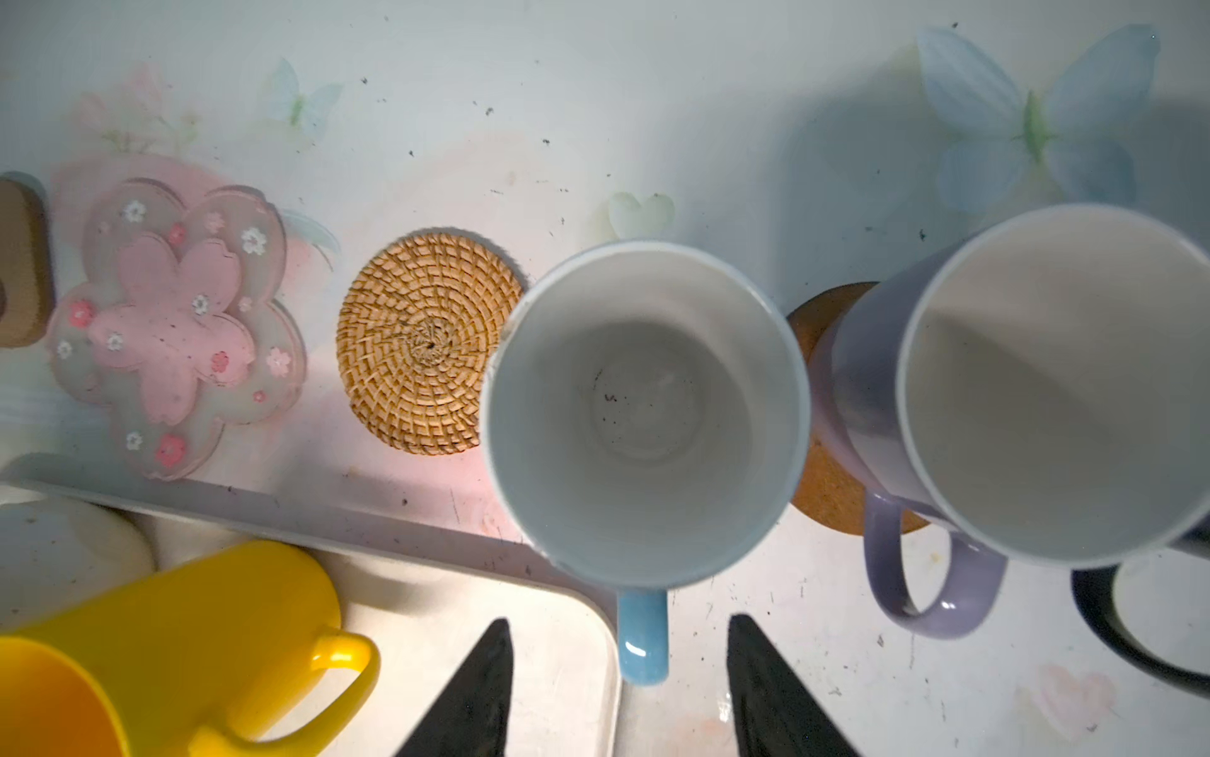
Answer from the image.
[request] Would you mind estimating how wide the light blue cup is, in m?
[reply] 0.080m.
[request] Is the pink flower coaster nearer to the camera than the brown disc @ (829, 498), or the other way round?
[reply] The brown disc.
